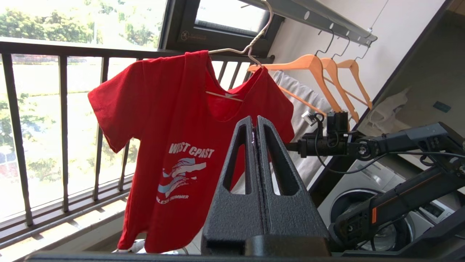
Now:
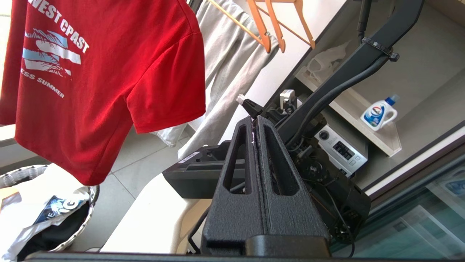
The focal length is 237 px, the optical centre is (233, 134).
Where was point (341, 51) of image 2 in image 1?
[402, 98]
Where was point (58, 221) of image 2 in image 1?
out of view
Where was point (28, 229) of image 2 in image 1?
out of view
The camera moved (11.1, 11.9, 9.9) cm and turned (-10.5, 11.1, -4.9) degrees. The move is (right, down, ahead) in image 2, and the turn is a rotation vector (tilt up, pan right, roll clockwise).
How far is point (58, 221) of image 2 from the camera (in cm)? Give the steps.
Same point in image 1: out of view, so can't triangulate
Estimated depth ≈ 85.9 cm
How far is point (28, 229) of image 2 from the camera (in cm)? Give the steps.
Same point in image 1: out of view, so can't triangulate
Estimated depth ≈ 79.0 cm
